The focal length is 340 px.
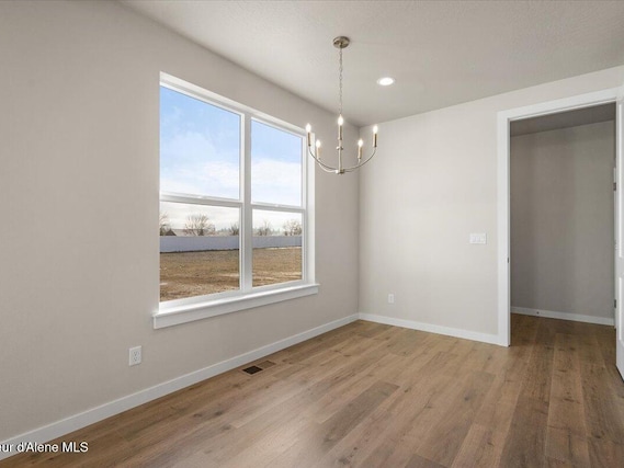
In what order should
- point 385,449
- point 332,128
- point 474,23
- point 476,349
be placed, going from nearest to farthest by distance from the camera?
point 385,449 < point 474,23 < point 476,349 < point 332,128

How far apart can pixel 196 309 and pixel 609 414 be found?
2.99m

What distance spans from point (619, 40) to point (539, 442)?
300 centimetres

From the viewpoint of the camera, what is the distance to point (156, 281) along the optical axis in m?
2.52

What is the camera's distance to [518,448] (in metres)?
1.83

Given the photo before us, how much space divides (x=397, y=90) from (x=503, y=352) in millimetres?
2928

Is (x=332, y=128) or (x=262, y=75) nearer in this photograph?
(x=262, y=75)

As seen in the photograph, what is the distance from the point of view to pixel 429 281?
4.12 m

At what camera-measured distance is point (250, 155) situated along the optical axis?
3.34 meters

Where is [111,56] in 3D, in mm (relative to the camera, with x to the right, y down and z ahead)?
(-1320, -1173, 2271)

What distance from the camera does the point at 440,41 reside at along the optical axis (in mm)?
2590

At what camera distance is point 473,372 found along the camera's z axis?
286 centimetres

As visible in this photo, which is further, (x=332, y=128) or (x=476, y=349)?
(x=332, y=128)

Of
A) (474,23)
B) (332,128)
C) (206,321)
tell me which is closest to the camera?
(474,23)

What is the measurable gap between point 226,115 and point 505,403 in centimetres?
327

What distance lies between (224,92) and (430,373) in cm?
305

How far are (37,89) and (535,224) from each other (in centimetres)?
574

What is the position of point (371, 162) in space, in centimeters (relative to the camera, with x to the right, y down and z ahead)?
(83, -100, 465)

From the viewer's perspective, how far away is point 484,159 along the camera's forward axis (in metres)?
3.69

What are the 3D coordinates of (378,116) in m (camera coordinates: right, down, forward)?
(0.88, -1.53, 4.32)

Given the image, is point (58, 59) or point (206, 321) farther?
point (206, 321)

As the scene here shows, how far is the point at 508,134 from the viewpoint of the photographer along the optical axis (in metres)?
3.57

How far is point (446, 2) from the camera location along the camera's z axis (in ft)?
7.08
